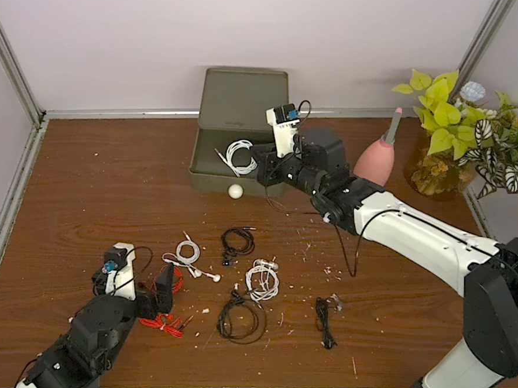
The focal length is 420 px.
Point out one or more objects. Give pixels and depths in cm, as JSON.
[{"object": "potted green plant", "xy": [443, 163], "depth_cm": 96.2}]
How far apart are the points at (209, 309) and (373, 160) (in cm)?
51.8
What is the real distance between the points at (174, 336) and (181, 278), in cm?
12.1
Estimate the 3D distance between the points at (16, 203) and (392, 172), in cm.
94.5
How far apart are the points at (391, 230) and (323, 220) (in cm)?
10.5
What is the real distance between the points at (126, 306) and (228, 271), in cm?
28.6
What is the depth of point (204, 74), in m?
1.02
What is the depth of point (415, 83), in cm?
96.9
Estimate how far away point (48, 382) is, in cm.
59.6
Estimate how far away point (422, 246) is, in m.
0.53
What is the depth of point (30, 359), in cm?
62.5
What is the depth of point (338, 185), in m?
0.67
